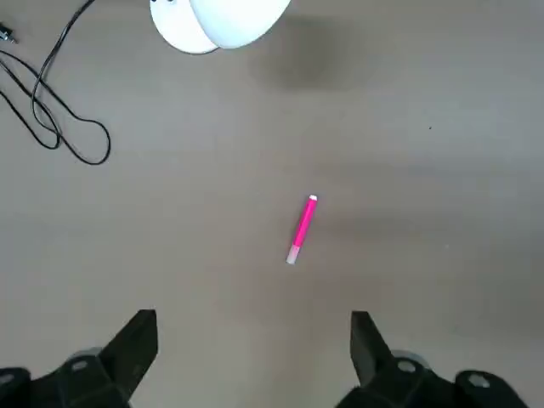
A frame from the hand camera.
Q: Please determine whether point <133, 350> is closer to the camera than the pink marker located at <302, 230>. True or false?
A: true
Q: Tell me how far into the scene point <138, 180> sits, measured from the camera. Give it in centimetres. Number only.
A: 58.6
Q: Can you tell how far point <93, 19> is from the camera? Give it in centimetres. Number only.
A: 53.3
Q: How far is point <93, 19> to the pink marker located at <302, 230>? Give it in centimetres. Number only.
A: 49.6
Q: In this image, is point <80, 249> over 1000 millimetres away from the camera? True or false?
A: false
